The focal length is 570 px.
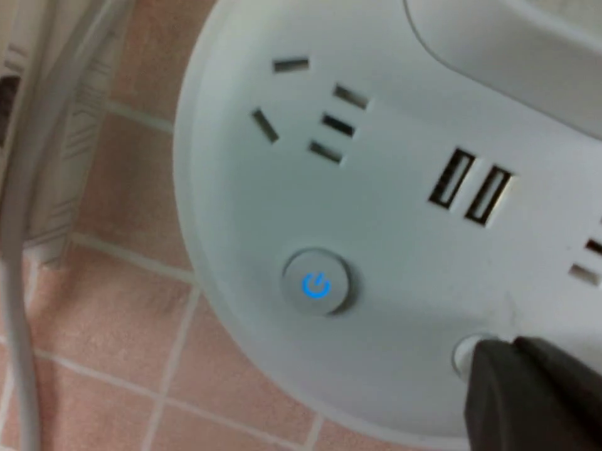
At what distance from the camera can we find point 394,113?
0.396 ft

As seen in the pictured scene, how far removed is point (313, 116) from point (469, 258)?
47 mm

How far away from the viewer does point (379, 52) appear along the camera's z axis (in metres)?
0.118

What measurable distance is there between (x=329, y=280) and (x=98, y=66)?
84mm

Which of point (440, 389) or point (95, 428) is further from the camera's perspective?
point (95, 428)

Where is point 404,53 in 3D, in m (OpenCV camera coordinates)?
(0.021, -0.035, 0.118)

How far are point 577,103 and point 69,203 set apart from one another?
0.132 meters

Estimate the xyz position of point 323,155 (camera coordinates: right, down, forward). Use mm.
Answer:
(5, -15, 124)

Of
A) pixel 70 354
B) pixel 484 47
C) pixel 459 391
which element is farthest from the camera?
pixel 70 354

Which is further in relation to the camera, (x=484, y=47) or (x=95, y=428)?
(x=95, y=428)

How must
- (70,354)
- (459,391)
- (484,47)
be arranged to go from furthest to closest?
(70,354)
(459,391)
(484,47)

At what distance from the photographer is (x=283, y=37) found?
119mm

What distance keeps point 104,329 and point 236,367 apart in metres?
0.042

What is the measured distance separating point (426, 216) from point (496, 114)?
25 mm

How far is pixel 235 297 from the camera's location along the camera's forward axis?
13.5 cm

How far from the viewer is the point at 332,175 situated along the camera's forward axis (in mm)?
125

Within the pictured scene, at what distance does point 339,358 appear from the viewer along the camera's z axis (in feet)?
0.443

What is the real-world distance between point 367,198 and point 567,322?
5.3cm

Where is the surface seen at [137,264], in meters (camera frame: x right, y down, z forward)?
(-0.048, 0.011, 0.168)

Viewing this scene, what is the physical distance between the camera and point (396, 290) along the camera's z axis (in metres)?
0.129

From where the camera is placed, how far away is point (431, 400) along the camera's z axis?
13.6 centimetres

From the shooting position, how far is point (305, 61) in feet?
0.394
